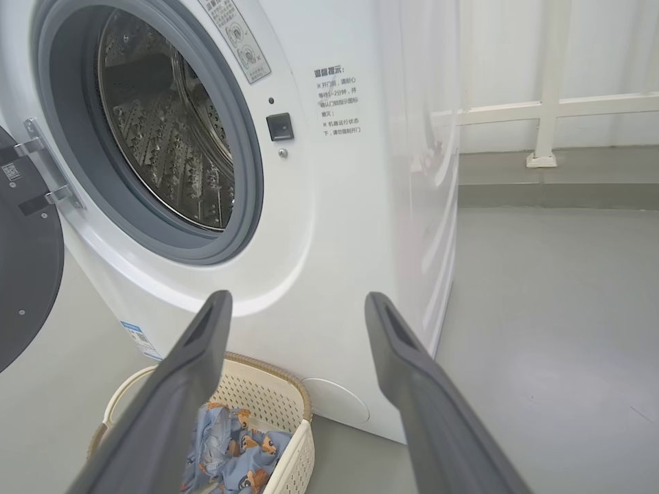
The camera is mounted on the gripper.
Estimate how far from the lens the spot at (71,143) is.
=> Approximately 435 millimeters
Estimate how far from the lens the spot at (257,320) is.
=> Approximately 442 millimeters
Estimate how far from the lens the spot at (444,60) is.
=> Approximately 419 millimeters
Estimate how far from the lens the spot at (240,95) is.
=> Approximately 302 millimeters
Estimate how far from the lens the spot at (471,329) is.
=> Approximately 671 millimeters
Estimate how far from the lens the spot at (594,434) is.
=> Approximately 474 millimeters
